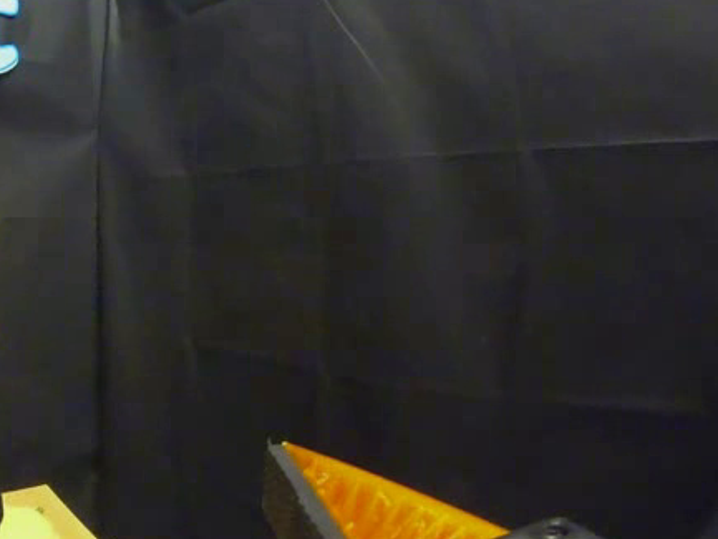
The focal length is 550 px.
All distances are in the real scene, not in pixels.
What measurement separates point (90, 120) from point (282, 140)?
1.573ft

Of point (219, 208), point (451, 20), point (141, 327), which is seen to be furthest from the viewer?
point (141, 327)

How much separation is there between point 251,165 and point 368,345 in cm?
33.2

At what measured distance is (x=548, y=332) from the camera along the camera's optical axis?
534mm

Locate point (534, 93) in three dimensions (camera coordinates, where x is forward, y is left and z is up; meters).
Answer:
(0.509, -0.197, 0.187)

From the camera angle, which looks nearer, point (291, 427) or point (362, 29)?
point (362, 29)

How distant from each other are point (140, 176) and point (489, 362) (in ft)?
2.31

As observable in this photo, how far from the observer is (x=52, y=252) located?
85.4 centimetres

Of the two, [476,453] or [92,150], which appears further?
[92,150]

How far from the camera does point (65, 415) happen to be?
904 millimetres

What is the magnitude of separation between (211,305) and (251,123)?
0.33 m

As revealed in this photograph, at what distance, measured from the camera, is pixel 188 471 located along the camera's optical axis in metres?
0.88

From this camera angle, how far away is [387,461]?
0.64 m

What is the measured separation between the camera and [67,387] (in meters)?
0.90

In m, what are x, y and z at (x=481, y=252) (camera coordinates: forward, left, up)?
(0.567, -0.134, 0.017)

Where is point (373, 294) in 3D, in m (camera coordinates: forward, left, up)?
(0.644, -0.019, -0.033)

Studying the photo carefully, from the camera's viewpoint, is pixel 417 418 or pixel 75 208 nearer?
pixel 417 418

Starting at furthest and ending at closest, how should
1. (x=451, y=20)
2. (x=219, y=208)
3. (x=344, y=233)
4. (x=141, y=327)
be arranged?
(x=141, y=327), (x=219, y=208), (x=344, y=233), (x=451, y=20)

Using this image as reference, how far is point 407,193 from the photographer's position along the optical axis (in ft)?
1.99

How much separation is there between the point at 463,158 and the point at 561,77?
0.488 ft

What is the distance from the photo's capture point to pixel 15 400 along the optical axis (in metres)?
0.81

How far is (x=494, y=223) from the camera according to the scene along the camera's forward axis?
55.6 cm

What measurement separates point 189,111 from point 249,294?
0.35 metres
